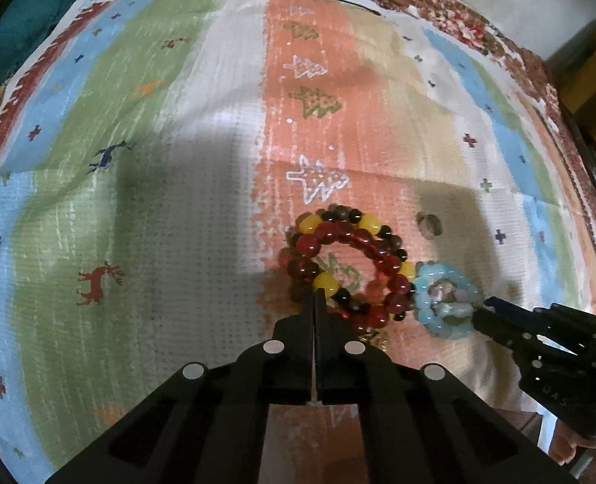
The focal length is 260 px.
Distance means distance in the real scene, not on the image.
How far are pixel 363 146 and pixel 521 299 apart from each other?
0.225m

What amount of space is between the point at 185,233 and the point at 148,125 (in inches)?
3.40

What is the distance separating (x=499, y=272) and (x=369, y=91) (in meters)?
0.212

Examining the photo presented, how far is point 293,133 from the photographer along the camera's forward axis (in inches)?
6.59

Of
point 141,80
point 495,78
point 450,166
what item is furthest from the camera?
point 495,78

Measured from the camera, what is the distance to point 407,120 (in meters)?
0.209

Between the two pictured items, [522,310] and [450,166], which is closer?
[522,310]

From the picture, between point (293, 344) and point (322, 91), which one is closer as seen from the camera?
point (293, 344)

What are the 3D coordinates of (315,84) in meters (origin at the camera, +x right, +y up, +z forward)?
(0.014, 0.138, 0.192)

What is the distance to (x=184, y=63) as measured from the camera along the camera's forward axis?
172mm

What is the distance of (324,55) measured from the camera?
0.216 m

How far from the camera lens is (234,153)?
6.09 inches

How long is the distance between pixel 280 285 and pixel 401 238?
91 mm

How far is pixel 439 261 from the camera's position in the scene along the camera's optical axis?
0.561 feet

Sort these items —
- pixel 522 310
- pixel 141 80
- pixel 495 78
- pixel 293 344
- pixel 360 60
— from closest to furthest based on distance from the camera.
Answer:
1. pixel 293 344
2. pixel 522 310
3. pixel 141 80
4. pixel 360 60
5. pixel 495 78

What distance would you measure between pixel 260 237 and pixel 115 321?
0.099 metres

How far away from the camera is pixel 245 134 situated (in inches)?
6.16

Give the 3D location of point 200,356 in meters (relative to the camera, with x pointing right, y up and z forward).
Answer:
(-0.052, -0.060, 0.117)

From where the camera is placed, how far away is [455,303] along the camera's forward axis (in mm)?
163

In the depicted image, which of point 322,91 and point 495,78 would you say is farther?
point 495,78

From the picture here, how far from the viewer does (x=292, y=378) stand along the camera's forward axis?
61 millimetres

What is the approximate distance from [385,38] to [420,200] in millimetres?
283

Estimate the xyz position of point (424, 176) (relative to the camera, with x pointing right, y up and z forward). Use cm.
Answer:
(10.8, 5.6, 19.3)
